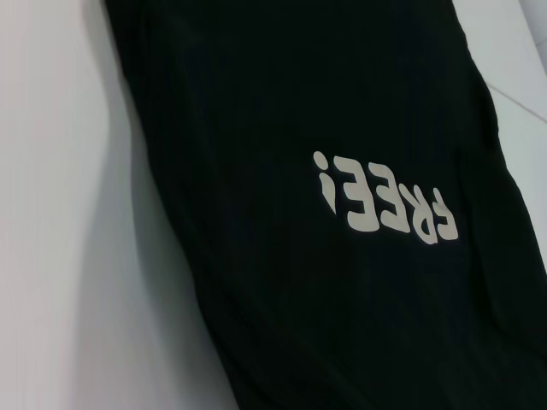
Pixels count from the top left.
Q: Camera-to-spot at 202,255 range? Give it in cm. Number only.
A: 23.0
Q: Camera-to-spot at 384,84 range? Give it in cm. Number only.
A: 44.3
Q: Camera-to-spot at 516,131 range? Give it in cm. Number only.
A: 67.7
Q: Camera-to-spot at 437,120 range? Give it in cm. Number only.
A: 49.4
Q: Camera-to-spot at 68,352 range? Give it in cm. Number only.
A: 19.0
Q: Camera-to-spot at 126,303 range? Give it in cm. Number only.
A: 21.2
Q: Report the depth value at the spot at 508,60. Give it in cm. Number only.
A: 76.2
